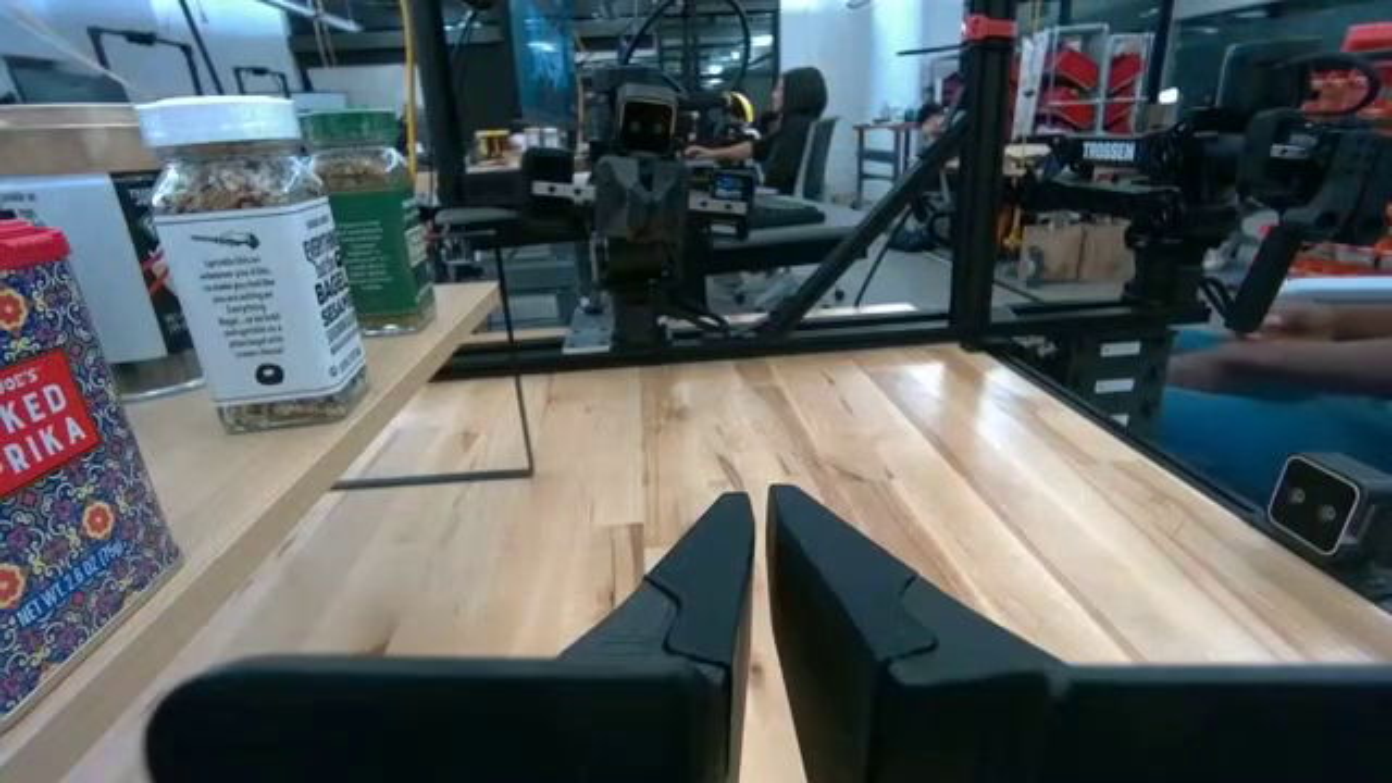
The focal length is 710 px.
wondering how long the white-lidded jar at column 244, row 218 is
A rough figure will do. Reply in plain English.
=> Taking its longest dimension, the white-lidded jar at column 244, row 218 measures about 11 centimetres.
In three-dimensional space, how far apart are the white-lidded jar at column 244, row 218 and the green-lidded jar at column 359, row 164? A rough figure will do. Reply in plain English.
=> From the white-lidded jar at column 244, row 218 to the green-lidded jar at column 359, row 164 it is 15 centimetres.
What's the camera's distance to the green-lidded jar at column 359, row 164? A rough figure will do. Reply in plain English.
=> The range from the camera to the green-lidded jar at column 359, row 164 is 35 centimetres.
